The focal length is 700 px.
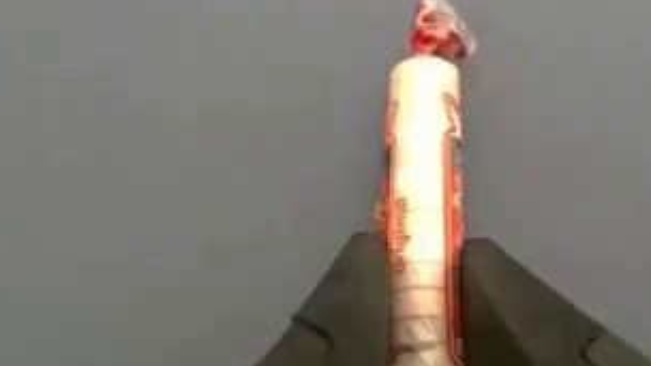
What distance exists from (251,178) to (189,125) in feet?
0.055

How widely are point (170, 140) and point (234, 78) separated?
0.66 inches

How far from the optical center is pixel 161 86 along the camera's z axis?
0.133 metres

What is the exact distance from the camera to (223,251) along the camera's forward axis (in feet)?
0.383

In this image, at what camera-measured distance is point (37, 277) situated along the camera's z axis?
11.9 centimetres

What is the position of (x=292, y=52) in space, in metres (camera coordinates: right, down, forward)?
(-0.006, -0.025, 0.133)

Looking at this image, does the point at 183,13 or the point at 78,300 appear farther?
the point at 183,13

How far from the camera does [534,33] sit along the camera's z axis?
12.8cm

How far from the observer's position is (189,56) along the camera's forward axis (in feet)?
0.444

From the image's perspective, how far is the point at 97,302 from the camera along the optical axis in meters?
0.115

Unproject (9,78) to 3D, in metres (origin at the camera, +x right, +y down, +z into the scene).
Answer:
(-0.061, -0.021, 0.138)

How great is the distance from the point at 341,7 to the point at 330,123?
27 mm

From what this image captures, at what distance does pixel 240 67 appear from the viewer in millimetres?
133

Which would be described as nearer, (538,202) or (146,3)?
(538,202)

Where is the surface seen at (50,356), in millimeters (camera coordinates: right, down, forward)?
(-43, 27, 112)

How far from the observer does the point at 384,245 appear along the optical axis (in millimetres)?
103

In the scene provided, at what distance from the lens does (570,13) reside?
12.9cm

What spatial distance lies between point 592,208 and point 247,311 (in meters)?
0.058

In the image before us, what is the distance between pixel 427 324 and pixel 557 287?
0.027 meters

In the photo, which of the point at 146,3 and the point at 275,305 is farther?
the point at 146,3
